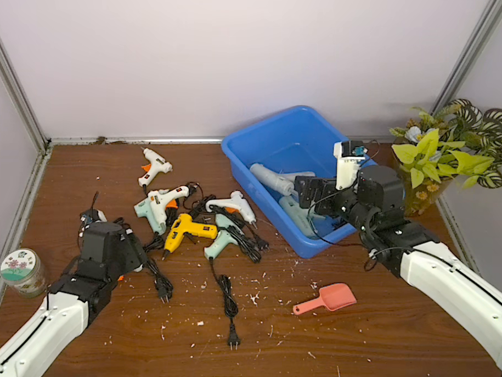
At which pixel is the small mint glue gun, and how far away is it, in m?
(225, 237), 0.997 m
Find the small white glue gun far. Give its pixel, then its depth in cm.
(157, 164), 117.2 cm
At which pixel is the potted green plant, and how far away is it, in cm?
(428, 149), 87.2 cm
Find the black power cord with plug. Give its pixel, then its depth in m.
(231, 307), 0.897 m
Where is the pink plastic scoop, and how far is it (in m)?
(339, 295), 0.912 m
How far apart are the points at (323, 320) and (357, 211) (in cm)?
32.7
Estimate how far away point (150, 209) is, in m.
1.041
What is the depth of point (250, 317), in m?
0.893
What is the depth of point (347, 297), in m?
0.912
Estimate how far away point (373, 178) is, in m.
0.629
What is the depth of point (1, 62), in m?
1.025
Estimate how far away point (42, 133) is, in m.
1.255
